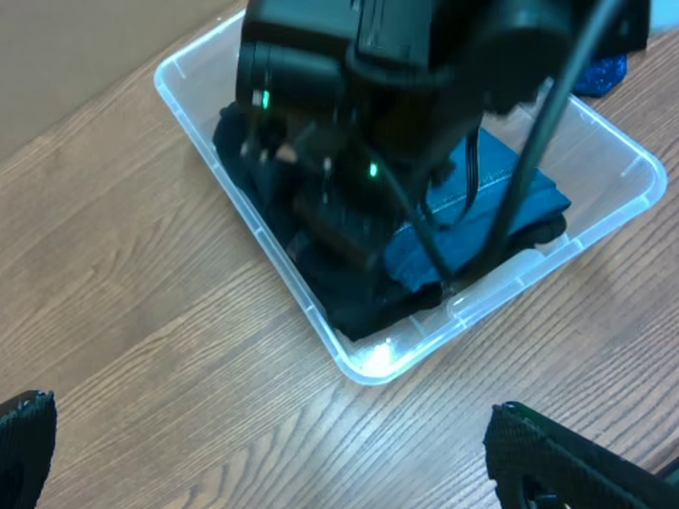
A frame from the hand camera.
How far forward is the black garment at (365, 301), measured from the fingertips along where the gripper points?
~265 mm.
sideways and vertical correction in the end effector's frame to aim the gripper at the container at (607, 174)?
267 mm to the right, then 30 mm down.
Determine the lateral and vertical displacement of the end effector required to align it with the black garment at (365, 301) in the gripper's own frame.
77 mm to the right, then 136 mm down.
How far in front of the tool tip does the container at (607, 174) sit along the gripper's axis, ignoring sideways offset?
~287 mm.
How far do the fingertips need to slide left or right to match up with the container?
267 mm to the right.
